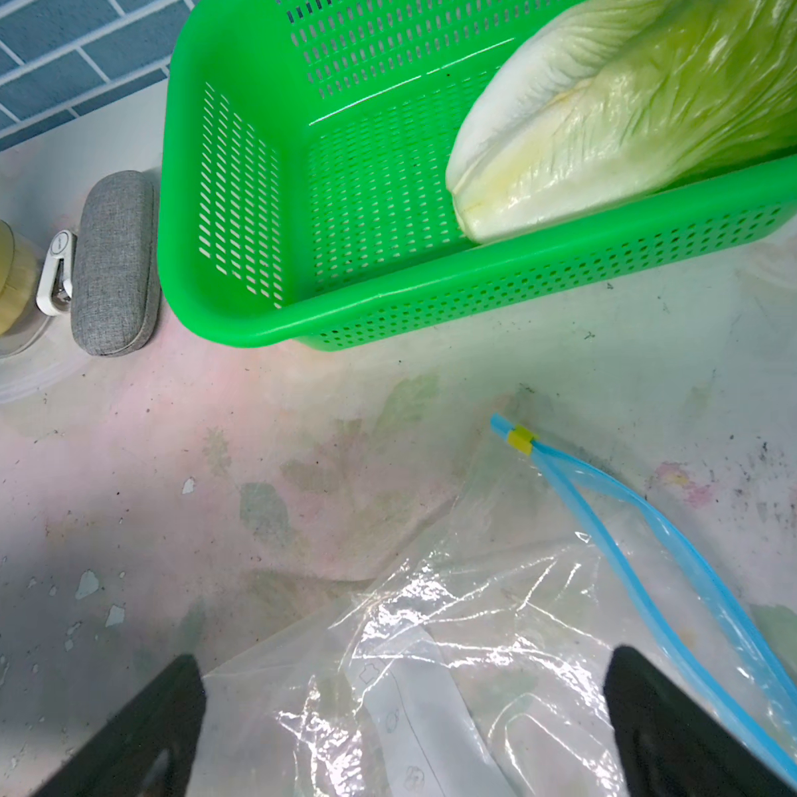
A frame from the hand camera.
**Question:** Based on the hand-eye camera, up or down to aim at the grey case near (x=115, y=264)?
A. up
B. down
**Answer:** A. up

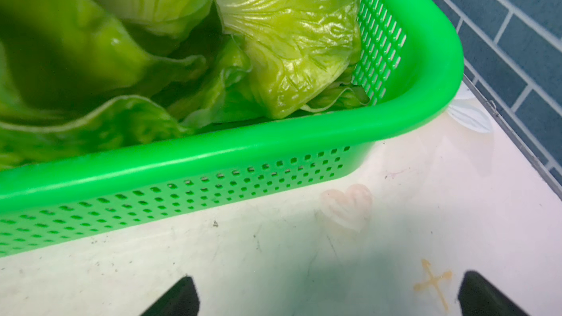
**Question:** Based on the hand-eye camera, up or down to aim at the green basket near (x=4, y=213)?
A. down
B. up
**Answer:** B. up

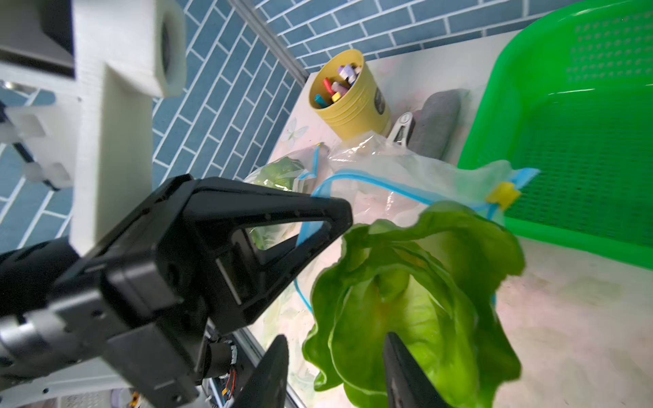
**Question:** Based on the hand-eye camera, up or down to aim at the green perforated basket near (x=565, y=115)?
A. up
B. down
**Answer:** A. up

